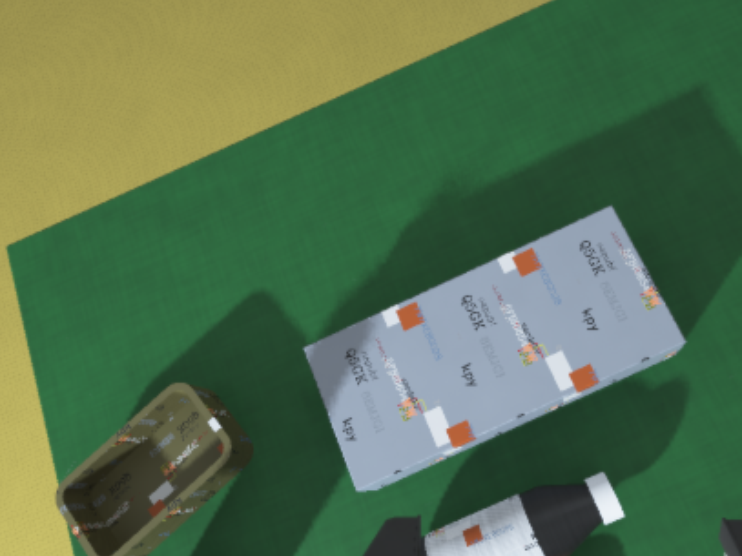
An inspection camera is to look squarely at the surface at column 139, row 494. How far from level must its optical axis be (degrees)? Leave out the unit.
90
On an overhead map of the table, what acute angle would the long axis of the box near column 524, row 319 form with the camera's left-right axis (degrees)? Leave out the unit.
22
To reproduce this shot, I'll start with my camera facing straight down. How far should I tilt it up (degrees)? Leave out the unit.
21
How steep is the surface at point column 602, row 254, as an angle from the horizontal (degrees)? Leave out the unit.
0
